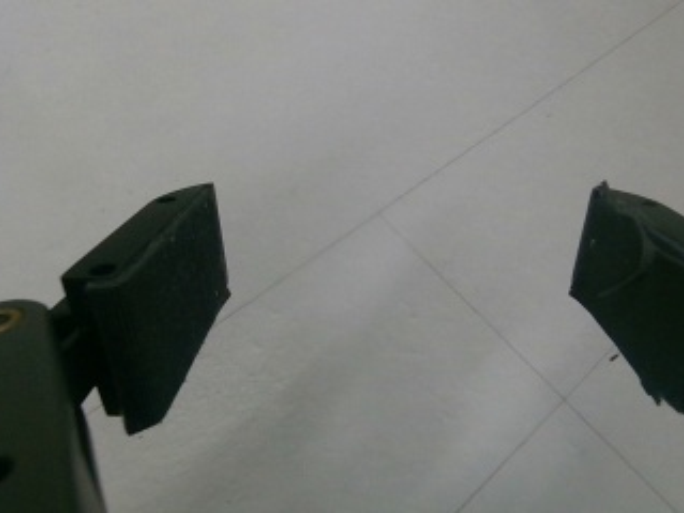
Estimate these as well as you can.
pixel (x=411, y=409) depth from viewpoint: 14.5 centimetres
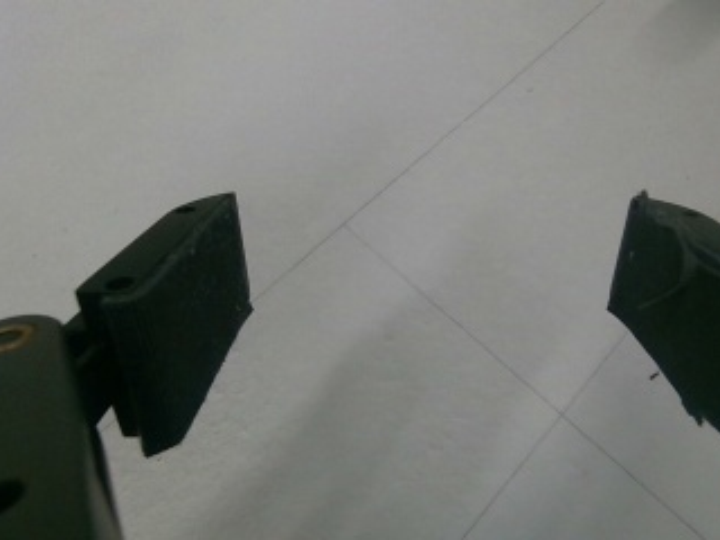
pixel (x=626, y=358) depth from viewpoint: 14.0 centimetres
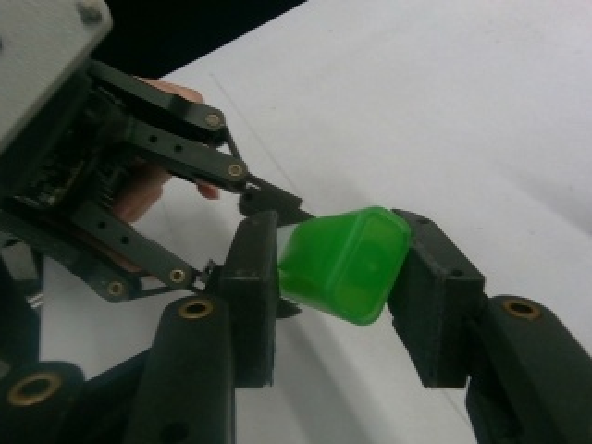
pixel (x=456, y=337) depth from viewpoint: 7.7 centimetres
